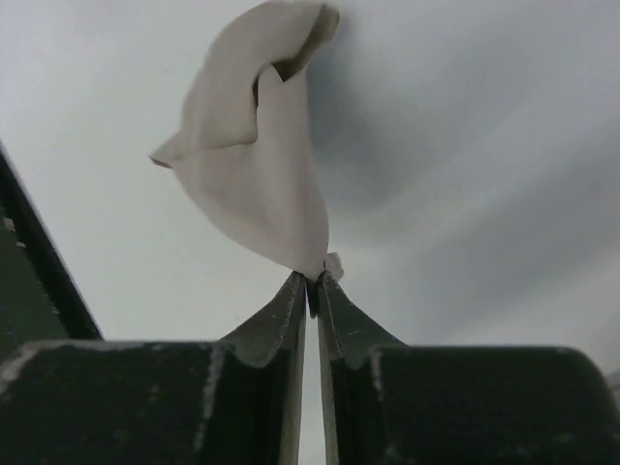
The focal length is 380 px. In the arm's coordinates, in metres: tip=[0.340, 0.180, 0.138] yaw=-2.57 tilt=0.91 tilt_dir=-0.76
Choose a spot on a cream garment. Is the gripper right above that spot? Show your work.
Cream garment: pixel (239, 155)
Where the gripper would land: (311, 278)
Offset right in the image ≈ -0.047 m
Offset up in the image ≈ 0.056 m
Image right, in the arm's axes = (cos(yaw), sin(yaw)) = (cos(-2.57), sin(-2.57)) = (-0.841, -0.541)
Image up, in the arm's axes = (-sin(yaw), cos(yaw)) = (0.541, -0.841)
Move = offset right × image right + offset up × image up = -0.047 × (-0.841, -0.541) + 0.056 × (0.541, -0.841) = (0.070, -0.022) m
Target = tip + move = (0.340, 0.180) + (0.070, -0.022) = (0.410, 0.158) m
Length of the move = √(0.070² + (-0.022)²) = 0.073 m
Lined up (within 0.02 m)? 0.073 ≥ 0.02, so no
